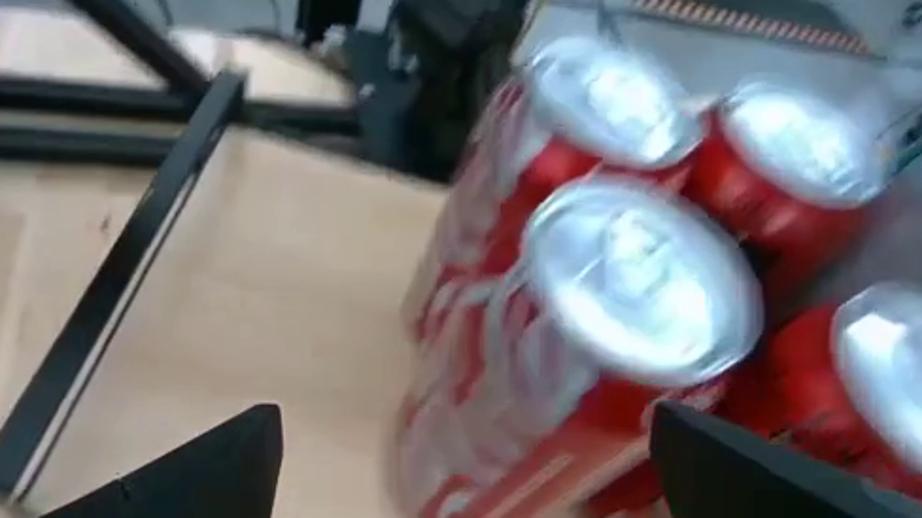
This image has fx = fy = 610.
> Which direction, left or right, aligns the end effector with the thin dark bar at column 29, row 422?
left
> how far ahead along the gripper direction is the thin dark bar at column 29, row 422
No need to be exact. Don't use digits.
two inches
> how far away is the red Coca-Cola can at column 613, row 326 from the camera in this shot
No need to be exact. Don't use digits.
five inches
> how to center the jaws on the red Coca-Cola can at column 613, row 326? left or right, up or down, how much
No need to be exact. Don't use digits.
right: one inch, up: zero inches
